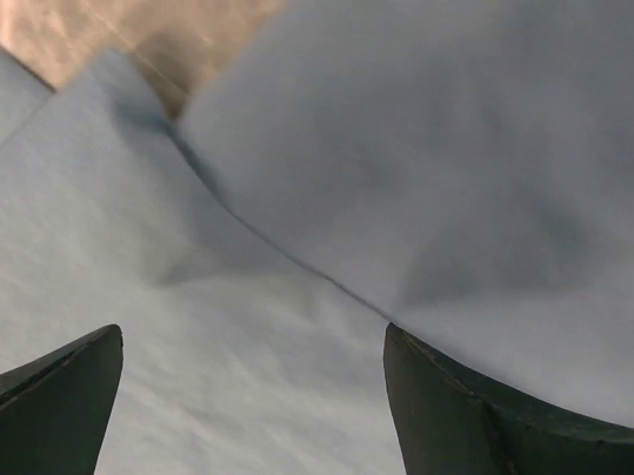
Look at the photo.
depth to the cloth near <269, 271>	16 centimetres
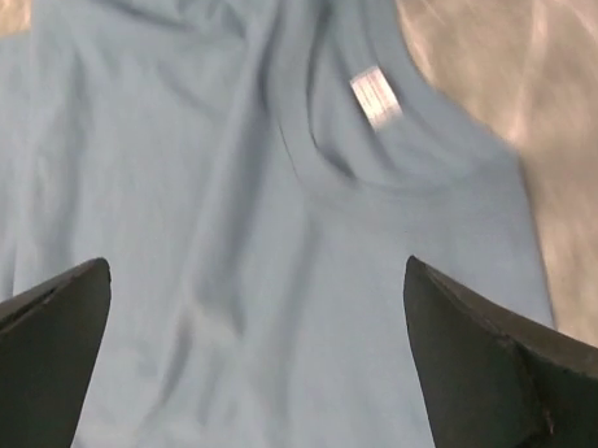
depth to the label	32 centimetres
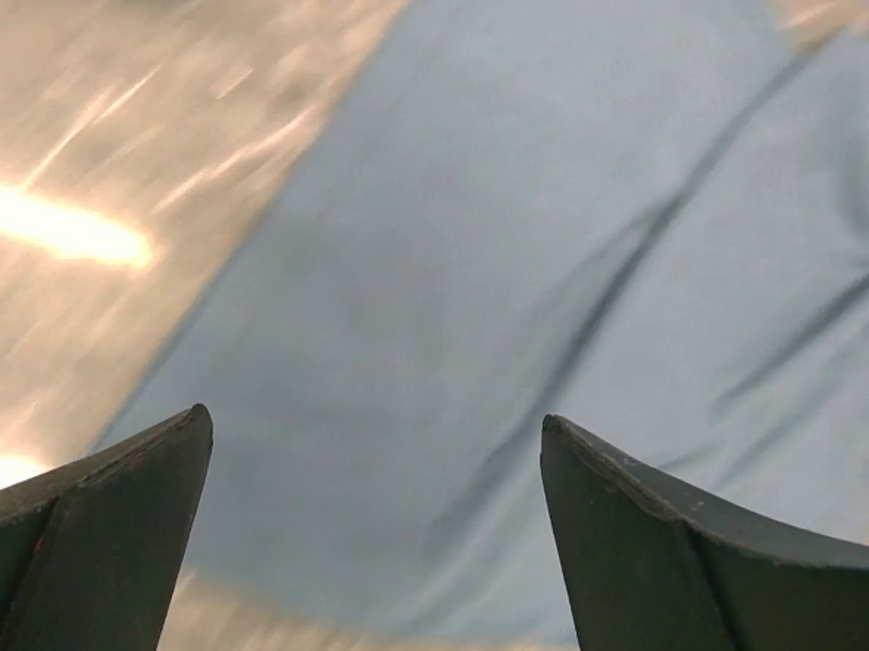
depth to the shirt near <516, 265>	34 centimetres
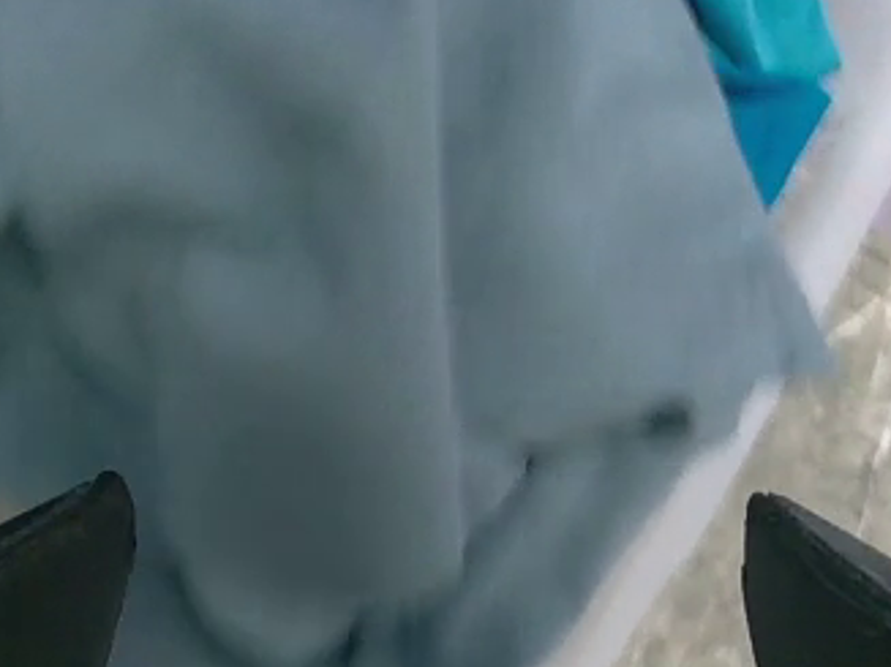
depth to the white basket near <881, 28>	32 centimetres
